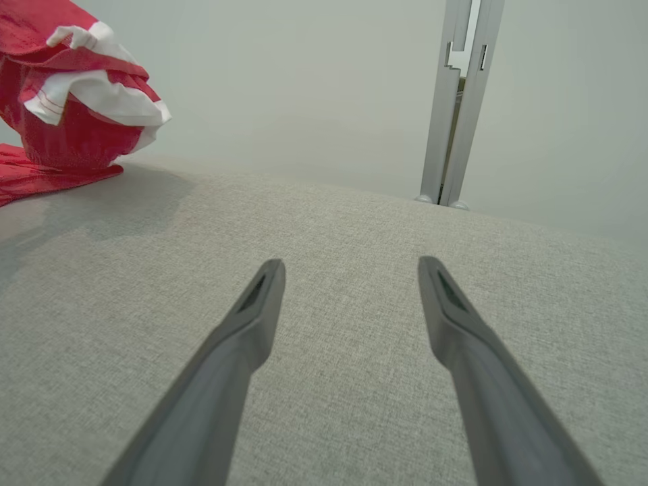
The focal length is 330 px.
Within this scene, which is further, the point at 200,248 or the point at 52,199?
the point at 52,199

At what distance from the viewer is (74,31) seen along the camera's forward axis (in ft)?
0.710

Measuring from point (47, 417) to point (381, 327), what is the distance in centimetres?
17.5

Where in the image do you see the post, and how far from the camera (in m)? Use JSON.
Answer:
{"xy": [456, 102], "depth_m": 0.553}

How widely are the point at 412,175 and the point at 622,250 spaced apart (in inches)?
15.89

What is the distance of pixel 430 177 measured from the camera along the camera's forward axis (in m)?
0.632

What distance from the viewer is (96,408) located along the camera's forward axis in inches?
6.42

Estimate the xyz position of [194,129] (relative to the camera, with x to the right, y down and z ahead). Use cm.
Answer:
(-32.2, -28.3, 83.9)

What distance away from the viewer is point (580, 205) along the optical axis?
0.535 m

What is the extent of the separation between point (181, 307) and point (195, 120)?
0.732 m

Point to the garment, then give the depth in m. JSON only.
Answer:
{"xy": [61, 88], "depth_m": 0.234}

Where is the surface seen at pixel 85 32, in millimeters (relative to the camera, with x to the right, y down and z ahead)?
(-159, -140, 220)

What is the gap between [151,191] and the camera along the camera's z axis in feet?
1.205

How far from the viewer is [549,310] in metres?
0.207

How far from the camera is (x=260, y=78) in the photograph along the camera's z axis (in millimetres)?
686

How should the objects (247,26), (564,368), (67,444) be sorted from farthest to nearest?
(247,26) > (564,368) > (67,444)

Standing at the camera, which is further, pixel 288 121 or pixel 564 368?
pixel 288 121

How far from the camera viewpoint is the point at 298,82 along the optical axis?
0.654 metres

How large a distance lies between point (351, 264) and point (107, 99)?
0.742 feet
